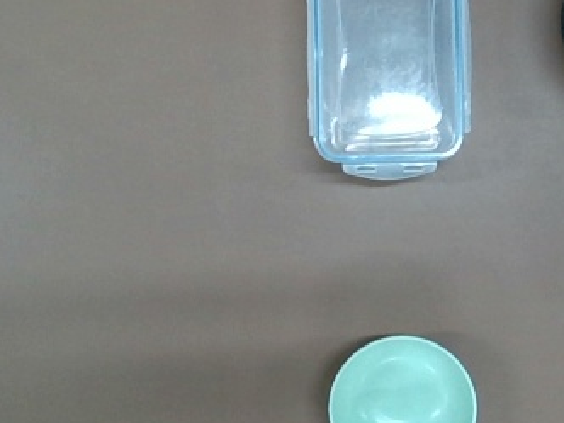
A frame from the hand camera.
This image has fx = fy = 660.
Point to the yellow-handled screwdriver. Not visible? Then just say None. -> None
